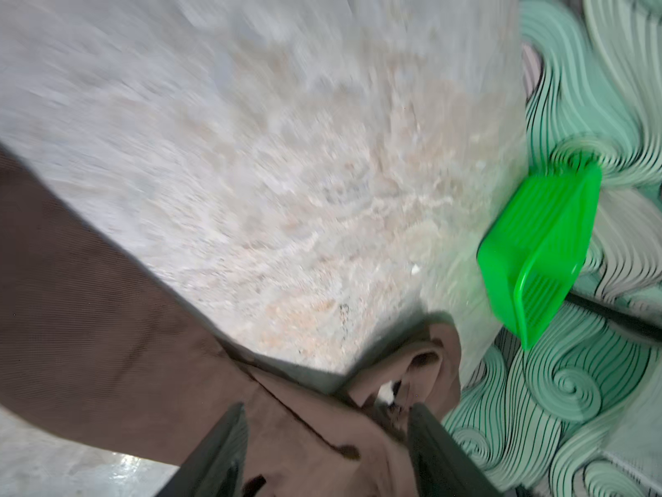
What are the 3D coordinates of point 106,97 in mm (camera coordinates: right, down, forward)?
(-130, -81, 162)

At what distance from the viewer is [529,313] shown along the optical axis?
2.270ft

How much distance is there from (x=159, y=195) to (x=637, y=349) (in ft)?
3.514

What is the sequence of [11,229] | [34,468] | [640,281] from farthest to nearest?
[640,281], [34,468], [11,229]

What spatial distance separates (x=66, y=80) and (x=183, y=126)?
0.191ft

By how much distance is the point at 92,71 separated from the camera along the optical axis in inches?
6.08

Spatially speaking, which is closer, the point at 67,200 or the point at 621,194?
the point at 67,200

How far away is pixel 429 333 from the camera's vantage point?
49.3 centimetres

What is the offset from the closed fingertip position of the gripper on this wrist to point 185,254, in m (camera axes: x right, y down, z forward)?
(-0.112, -0.049, 0.123)

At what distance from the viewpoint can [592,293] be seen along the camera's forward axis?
782mm

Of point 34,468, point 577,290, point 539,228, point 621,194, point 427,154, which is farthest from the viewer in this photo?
point 577,290

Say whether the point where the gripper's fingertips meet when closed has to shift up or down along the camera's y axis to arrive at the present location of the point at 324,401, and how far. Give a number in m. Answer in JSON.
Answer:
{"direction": "down", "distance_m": 0.126}

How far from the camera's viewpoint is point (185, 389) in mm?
236

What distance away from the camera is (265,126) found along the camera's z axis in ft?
0.727

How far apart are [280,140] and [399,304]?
11.75 inches

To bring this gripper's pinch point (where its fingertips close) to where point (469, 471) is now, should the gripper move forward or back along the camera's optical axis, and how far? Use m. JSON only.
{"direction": "back", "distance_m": 0.029}

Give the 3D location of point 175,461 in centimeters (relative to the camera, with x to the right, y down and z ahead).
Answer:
(-14.4, 18.3, 25.0)

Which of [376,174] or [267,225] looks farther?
[376,174]

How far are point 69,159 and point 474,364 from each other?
2.979ft

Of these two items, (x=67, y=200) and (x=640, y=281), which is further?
(x=640, y=281)

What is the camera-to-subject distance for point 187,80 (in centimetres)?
18.2

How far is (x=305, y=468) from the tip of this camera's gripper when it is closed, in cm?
33.8

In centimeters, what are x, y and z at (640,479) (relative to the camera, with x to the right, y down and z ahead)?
(64.0, 44.6, 57.1)

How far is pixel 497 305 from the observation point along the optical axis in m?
0.631

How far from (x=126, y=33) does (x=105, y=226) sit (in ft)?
0.350

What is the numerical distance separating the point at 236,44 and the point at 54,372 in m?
0.238

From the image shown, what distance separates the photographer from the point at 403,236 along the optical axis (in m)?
0.381
